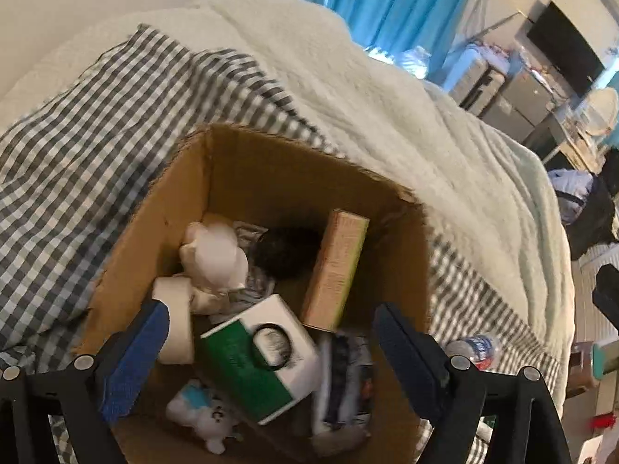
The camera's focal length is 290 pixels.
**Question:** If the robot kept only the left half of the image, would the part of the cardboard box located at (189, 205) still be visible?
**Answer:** yes

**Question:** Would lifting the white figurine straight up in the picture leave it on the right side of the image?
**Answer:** no

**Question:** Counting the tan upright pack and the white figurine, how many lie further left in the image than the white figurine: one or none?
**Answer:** none

